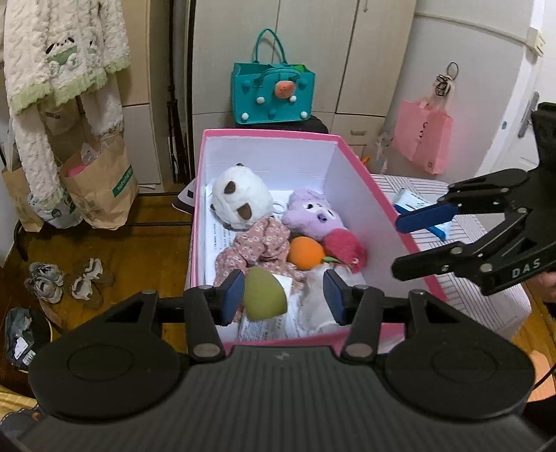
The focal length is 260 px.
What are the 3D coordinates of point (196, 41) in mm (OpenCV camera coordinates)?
(-318, -653, 787)

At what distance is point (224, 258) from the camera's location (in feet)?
0.902

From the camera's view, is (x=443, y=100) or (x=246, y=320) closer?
(x=246, y=320)

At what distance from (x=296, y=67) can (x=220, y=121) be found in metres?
0.397

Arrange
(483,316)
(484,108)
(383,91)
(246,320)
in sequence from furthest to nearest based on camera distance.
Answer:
(383,91)
(484,108)
(483,316)
(246,320)

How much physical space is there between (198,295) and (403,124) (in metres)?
1.266

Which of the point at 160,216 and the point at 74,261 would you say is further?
the point at 160,216

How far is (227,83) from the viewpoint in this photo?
0.952 meters

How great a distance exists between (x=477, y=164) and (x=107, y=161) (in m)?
1.456

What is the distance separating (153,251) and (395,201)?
1.013 m

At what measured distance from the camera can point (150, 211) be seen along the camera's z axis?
1220 millimetres

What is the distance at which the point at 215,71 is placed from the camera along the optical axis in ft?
2.944

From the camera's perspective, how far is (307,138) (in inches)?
14.73

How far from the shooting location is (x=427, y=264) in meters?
0.146

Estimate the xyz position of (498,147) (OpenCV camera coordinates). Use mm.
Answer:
(862, -262, 726)

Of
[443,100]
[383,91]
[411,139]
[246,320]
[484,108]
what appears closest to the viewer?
[246,320]

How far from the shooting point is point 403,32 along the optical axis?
962mm

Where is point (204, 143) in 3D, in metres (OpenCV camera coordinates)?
(-0.101, -0.096, 0.329)

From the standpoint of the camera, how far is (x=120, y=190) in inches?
36.13

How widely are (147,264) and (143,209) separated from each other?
354mm

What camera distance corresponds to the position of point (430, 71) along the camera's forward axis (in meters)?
0.956

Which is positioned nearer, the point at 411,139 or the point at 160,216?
the point at 411,139

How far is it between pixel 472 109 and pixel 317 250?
98.6 cm
